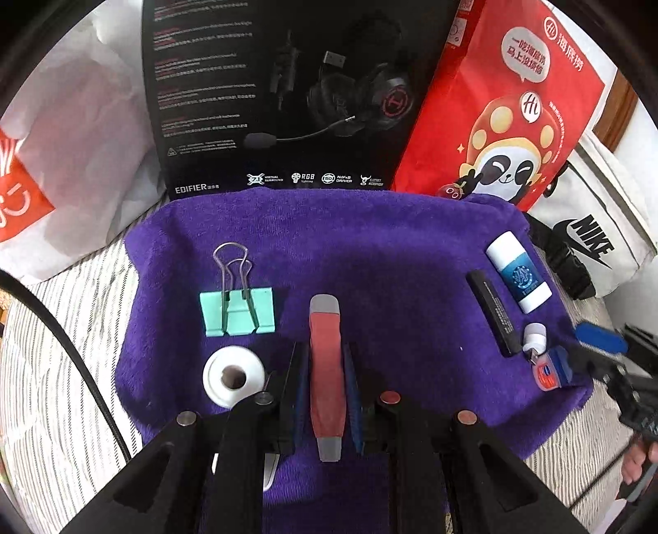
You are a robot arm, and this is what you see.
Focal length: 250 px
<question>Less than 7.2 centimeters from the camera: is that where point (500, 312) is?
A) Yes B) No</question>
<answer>B)</answer>
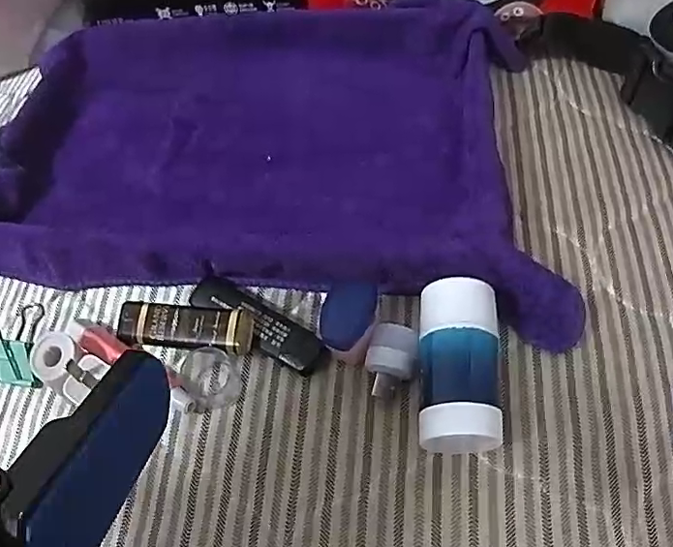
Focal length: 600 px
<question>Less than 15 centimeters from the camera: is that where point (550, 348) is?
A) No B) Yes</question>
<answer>A)</answer>
